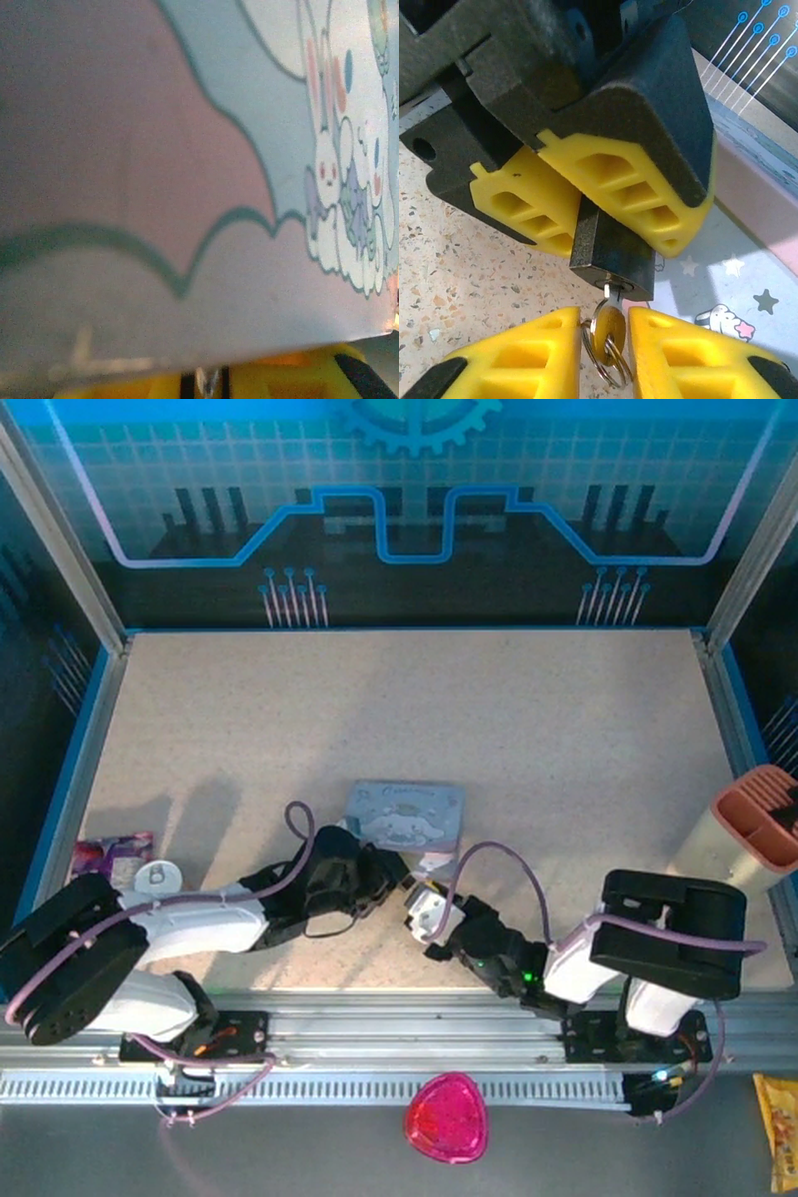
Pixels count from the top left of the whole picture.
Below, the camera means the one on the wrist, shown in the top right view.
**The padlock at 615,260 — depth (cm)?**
8.6 centimeters

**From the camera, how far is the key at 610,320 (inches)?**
3.5 inches

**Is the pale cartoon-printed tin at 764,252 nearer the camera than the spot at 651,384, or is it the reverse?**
the spot at 651,384

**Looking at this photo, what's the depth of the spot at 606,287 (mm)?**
92 millimeters

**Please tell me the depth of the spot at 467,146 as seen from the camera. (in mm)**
70 millimeters

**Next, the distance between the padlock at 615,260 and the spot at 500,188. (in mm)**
35 millimeters

